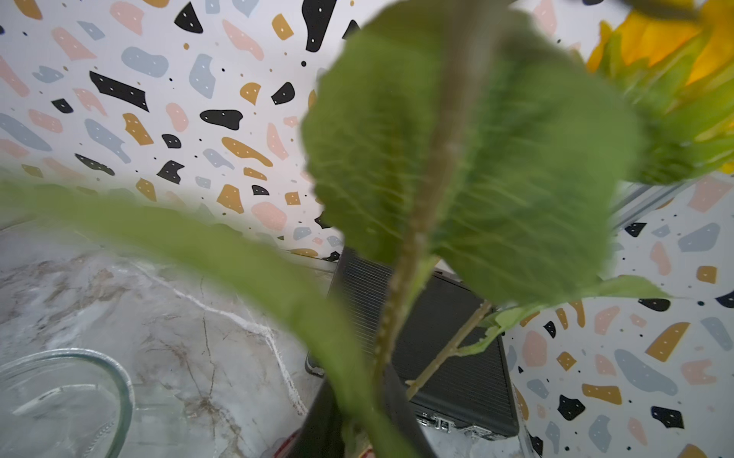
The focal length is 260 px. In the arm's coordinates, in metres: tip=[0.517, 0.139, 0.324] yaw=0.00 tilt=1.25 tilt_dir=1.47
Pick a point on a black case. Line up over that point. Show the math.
Black case: at (465, 398)
Going straight down, the gripper lands at: (287, 457)
Gap right in the picture ≈ 0.217 m
Gap up in the picture ≈ 0.060 m
Picture right, in the arm's axes = (cos(yaw), sin(yaw)) = (cos(0.00), sin(0.00)) = (1.000, 0.000)
Picture up, in the arm's axes = (-sin(yaw), cos(yaw)) = (0.000, 1.000)
Move = gap right × picture right + gap up × picture up = 0.217 × (1.000, 0.000) + 0.060 × (0.000, 1.000) = (0.217, 0.060) m
Goal = tip + move = (0.517, 0.139) + (0.217, 0.060) = (0.734, 0.199) m
Distance to move = √(0.217² + 0.060²) = 0.225 m
Lined up to begin with (within 0.02 m)? 0.225 ≥ 0.02, so no
